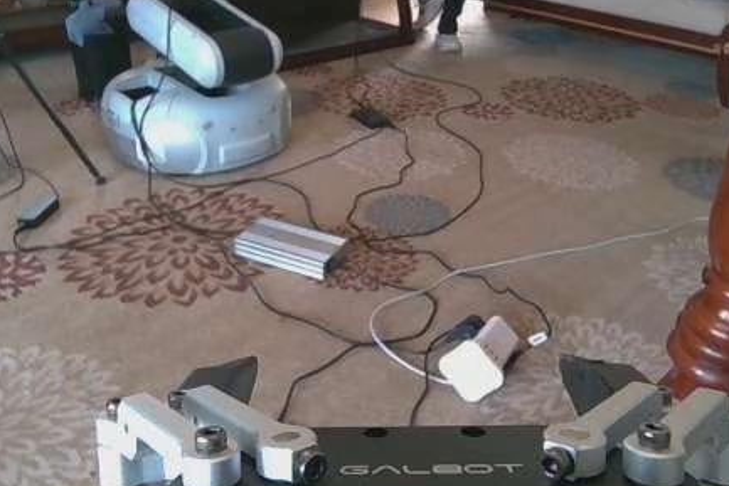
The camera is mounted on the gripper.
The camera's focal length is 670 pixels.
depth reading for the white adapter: 1.21 m.
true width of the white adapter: 0.10 m.
